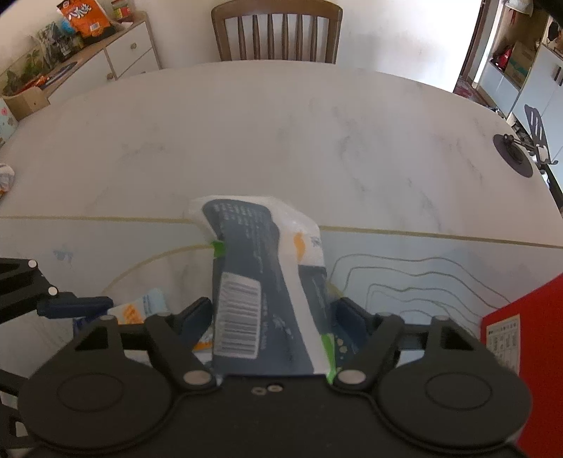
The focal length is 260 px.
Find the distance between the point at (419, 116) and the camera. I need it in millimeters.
around 270 millimeters
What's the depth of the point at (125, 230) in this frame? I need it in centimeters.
around 20.3 centimeters
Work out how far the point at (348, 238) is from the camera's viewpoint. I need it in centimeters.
around 19.2 centimeters
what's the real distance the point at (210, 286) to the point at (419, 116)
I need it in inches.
around 12.3 inches
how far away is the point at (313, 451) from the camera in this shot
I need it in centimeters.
around 3.6 centimeters
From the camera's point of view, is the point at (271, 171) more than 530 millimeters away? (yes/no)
no
